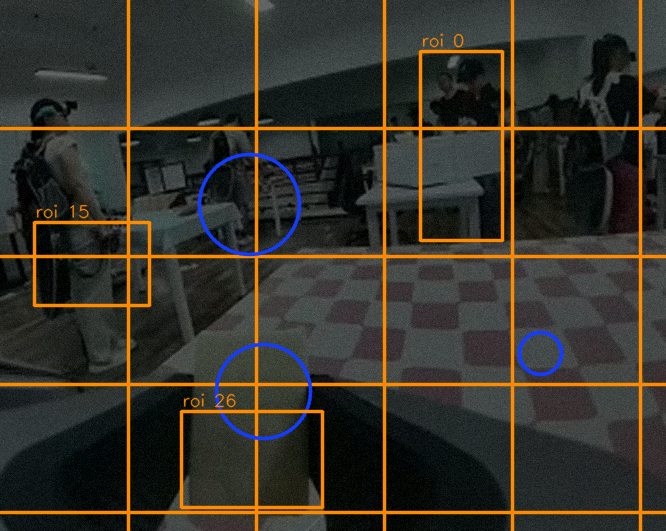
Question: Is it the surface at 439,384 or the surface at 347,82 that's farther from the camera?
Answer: the surface at 347,82

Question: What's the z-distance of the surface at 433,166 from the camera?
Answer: 1.71 m

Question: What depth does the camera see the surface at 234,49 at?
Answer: 4.28 m

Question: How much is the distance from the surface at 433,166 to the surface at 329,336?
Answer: 1.45 m

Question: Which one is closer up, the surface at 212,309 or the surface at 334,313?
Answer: the surface at 334,313

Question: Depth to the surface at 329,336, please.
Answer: 0.51 m

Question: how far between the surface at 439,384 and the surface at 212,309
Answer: 2.21 m

